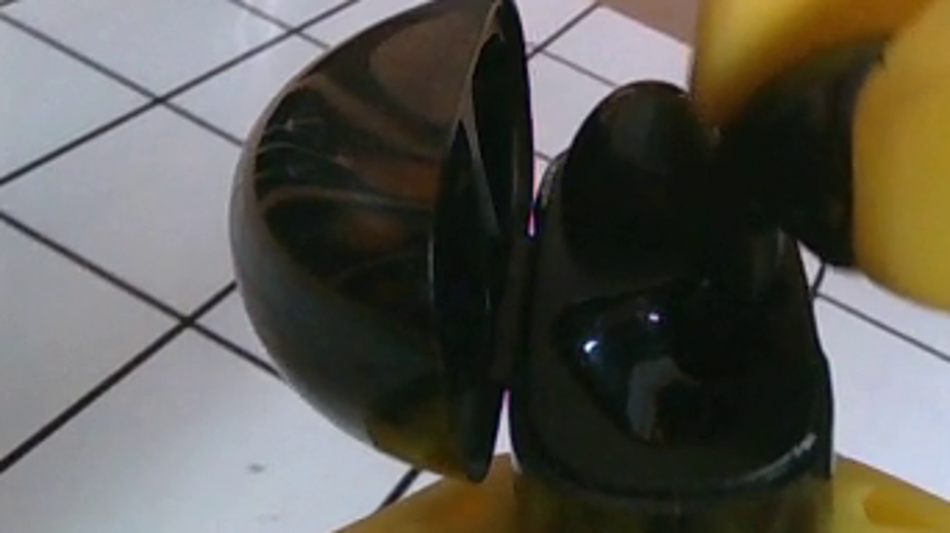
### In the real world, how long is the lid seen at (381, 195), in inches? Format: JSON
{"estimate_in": 1.2}

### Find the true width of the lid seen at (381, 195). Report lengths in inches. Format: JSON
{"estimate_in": 0.7}

